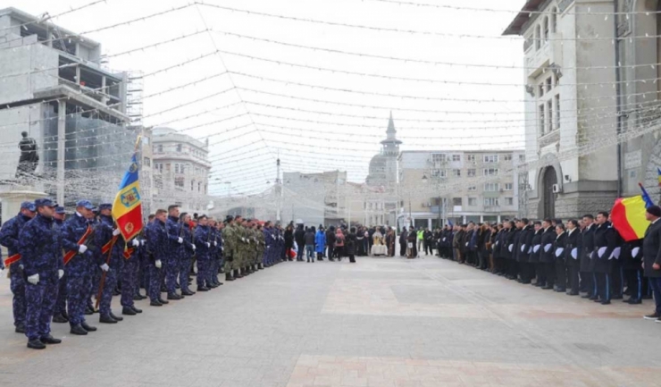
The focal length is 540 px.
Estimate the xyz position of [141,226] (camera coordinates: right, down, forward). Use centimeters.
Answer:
(-327, 57, 931)

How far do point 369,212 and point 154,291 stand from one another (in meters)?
39.3

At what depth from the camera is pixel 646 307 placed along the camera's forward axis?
10.4 metres

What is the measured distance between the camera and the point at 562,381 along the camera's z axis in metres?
5.51

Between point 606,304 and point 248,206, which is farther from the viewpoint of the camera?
point 248,206

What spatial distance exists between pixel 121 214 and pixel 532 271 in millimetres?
11355

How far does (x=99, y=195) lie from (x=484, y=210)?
51.6 metres

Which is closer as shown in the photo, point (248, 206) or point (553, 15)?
point (553, 15)

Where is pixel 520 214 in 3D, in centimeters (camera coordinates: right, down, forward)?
(1050, 114, 2973)

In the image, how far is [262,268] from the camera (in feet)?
66.3

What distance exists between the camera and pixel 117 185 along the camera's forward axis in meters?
27.0

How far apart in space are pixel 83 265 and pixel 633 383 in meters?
7.19

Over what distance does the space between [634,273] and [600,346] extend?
4.88m

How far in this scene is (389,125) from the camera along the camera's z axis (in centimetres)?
1588

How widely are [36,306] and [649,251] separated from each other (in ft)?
31.1

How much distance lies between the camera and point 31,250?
22.5 ft

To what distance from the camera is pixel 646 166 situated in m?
17.8

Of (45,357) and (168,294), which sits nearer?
(45,357)

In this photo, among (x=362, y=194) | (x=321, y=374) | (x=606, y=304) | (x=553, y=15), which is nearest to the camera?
(x=321, y=374)

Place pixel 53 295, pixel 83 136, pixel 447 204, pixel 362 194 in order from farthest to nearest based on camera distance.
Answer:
pixel 447 204 > pixel 83 136 > pixel 362 194 > pixel 53 295

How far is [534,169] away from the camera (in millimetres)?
26234

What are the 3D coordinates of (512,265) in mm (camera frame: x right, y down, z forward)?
(5588, 2197, 16531)

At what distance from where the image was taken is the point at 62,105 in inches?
1299
